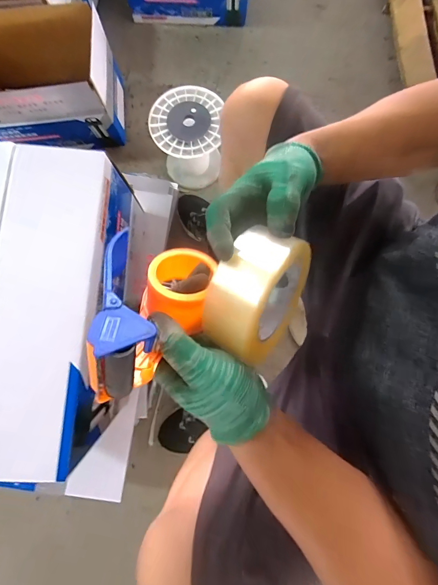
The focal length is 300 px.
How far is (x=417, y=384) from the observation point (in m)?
0.265

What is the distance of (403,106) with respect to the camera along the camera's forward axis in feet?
1.001

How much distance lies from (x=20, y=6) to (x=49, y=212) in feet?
2.099

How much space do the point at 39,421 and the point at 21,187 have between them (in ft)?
1.006

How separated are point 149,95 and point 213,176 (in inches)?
14.16

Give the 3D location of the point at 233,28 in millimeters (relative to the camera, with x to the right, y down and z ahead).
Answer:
(49, -901, 860)

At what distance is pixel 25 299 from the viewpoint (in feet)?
1.384

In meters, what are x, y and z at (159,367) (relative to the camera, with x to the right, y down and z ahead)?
(-0.051, 0.057, 0.263)

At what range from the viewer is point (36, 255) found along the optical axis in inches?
16.75

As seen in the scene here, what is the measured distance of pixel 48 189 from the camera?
15.84 inches

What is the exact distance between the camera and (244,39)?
0.867 metres

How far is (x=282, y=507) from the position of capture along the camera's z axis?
28.3 centimetres

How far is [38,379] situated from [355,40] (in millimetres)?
1261

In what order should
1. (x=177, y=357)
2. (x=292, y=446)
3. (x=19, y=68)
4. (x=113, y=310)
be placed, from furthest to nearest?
(x=19, y=68), (x=292, y=446), (x=177, y=357), (x=113, y=310)

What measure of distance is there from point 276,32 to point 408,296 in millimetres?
1068

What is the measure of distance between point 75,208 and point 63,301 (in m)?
0.144

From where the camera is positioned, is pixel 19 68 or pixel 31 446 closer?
pixel 31 446

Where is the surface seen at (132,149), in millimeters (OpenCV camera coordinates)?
(-280, -465, 866)

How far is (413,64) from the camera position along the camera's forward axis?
78.5 cm

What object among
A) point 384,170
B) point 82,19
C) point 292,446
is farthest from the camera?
point 82,19

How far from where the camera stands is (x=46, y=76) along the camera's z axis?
0.778m

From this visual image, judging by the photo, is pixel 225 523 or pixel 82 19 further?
pixel 82 19
